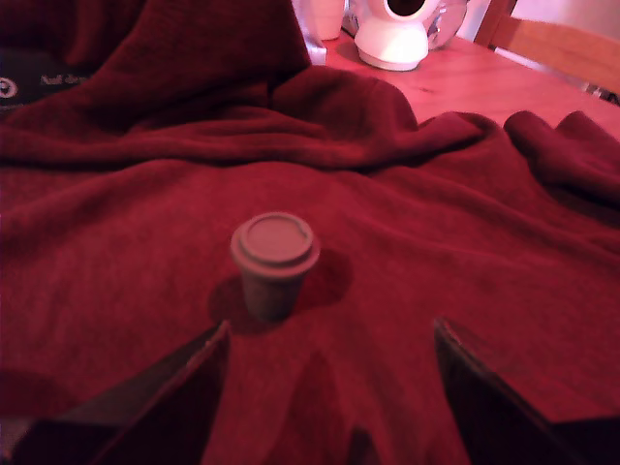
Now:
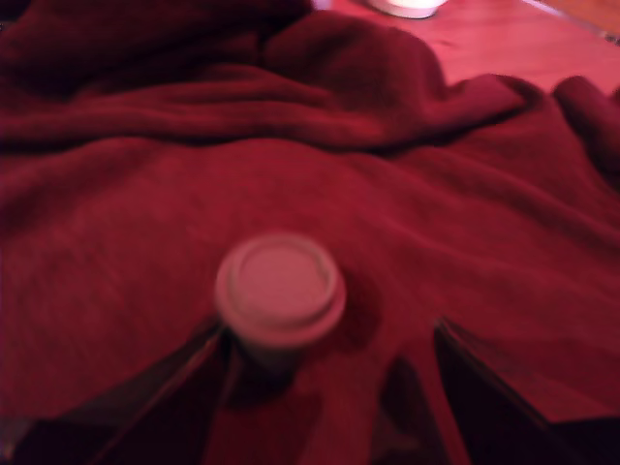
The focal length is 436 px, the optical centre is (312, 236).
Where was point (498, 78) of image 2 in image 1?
[458, 114]
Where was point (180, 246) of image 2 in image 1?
[208, 233]
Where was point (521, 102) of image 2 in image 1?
[478, 132]
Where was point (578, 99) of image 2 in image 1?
[524, 128]
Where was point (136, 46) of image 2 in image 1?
[176, 93]
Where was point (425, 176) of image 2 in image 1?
[398, 188]
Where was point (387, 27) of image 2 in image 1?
[366, 77]
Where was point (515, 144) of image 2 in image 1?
[472, 164]
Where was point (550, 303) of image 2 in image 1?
[487, 275]
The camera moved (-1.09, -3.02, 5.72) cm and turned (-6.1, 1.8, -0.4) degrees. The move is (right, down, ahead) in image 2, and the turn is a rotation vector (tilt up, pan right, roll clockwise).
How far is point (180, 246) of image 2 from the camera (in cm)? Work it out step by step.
Same point in image 1: (208, 233)
Lens distortion: small
Corrected for the turn = (208, 233) rotated by (6.1, -1.8, 0.4) degrees = (193, 185)
Parallax in y = 185 - 246 = -61 px
Pixels from centre = 185 - 236 = -51 px
Depth = (focal length * move down - pixels from centre * move ahead) / parallax = (436 * (-3.02) - (-51) * 5.72) / (-61) = (-1316.72 - (-291.72)) / (-61) = -1025 / (-61) = 16.8 cm
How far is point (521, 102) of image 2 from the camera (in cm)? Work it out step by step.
Same point in image 1: (478, 132)
Lens distortion: small
Corrected for the turn = (478, 132) rotated by (6.1, -1.8, 0.4) degrees = (468, 84)
Parallax in x = 468 - 521 = -53 px
Pixels from centre = 468 - 312 = 156 px
Depth = (focal length * move right - pixels from centre * move ahead) / parallax = (436 * (-1.09) - 156 * 5.72) / (-53) = (-475.24 - 892.32) / (-53) = -1367.56 / (-53) = 25.8 cm
